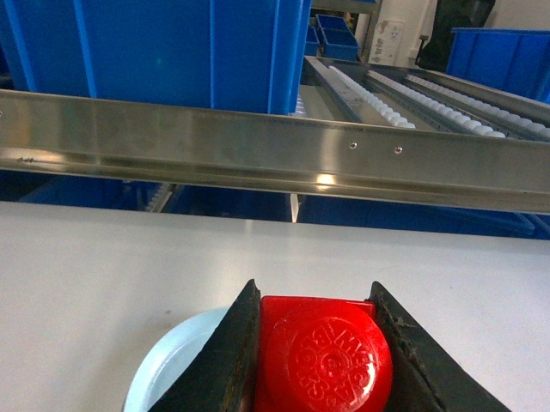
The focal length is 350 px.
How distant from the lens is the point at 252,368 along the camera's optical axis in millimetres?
76

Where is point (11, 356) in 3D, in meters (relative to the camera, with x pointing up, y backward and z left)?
(-0.139, -0.328, 0.259)

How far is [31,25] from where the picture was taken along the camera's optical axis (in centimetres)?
35.1

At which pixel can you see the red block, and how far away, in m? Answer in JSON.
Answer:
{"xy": [325, 354], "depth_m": 0.070}

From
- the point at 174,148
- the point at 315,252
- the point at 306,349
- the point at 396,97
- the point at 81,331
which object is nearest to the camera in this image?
the point at 306,349

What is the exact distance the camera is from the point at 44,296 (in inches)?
15.08

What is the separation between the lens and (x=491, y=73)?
3.179 ft

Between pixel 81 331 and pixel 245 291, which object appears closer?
pixel 245 291

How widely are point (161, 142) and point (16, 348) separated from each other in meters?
0.26

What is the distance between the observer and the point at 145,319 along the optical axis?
37.0 cm

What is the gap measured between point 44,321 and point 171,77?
29.4 centimetres

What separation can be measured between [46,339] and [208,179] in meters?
0.24

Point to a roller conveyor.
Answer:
[412,90]

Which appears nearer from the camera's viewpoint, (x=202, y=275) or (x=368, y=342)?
(x=368, y=342)

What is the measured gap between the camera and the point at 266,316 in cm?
8.3

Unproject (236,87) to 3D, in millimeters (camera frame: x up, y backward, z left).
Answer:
(141, -383, 50)

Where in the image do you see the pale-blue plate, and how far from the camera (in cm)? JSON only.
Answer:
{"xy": [172, 365], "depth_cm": 32.6}

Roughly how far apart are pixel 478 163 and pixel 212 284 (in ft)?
1.22

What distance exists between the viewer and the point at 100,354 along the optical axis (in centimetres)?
33.5

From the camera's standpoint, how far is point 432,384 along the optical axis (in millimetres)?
61
